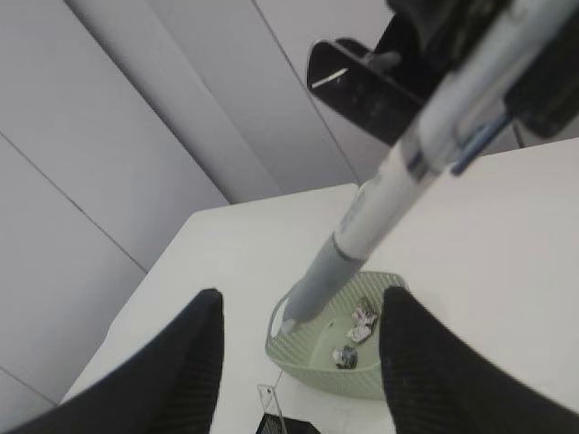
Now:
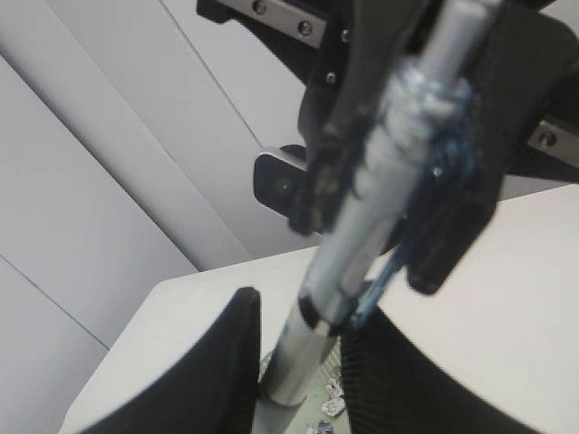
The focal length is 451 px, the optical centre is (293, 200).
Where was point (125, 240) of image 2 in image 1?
[161, 171]
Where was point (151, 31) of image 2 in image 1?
out of view
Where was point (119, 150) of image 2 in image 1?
[156, 80]
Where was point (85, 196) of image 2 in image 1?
[123, 125]
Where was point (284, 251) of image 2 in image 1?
[315, 189]
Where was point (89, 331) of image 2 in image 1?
[129, 254]
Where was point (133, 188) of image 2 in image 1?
[169, 120]
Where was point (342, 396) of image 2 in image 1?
[367, 325]
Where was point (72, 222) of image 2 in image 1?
[111, 150]
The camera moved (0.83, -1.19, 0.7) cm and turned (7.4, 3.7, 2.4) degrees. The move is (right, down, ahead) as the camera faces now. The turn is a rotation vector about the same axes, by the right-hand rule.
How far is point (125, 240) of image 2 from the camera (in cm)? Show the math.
In image 1: (161, 171)
Lens distortion: small
Corrected for the turn = (161, 171) rotated by (-7.4, -3.7, -2.4) degrees = (129, 236)
Disparity in x = 129 - 125 = 4 px, too small to triangulate
Depth: about 139.1 cm
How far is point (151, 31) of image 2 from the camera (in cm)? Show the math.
In image 1: out of view, so can't triangulate
Depth: about 103.5 cm
